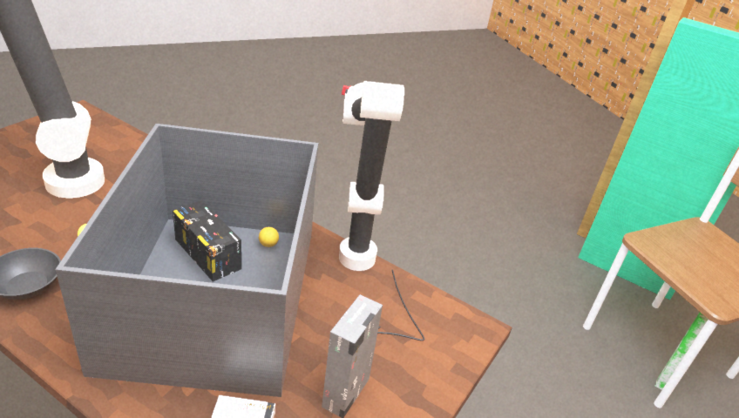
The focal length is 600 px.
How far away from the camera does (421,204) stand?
9.596ft

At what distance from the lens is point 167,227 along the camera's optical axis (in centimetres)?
119.9

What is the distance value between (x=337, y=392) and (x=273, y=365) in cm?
10.2

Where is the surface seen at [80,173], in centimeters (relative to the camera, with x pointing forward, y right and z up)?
(124.3, -60.1, 7.3)

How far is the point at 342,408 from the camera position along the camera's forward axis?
34.86 inches

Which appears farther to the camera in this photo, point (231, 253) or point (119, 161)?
point (119, 161)

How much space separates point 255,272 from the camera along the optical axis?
44.33 inches

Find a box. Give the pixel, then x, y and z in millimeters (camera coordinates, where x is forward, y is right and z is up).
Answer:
[207,240], at (1070, -290, -57)

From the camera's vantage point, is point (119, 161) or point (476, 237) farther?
point (476, 237)

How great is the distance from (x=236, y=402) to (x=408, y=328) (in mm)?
332

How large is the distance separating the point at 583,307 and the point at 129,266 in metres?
1.959

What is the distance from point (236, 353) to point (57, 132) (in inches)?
24.43

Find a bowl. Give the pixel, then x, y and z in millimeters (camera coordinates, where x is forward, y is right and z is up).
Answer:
[27,273], at (1056, -605, -113)

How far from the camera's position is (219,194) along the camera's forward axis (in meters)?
1.179

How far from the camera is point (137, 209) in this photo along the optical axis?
1032 millimetres

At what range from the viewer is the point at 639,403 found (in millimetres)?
2101

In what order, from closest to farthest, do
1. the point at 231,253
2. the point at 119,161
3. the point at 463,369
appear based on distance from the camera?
the point at 463,369
the point at 231,253
the point at 119,161

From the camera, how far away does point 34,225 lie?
1.164 meters

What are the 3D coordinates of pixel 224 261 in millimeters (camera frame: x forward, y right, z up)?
(1084, -263, -96)
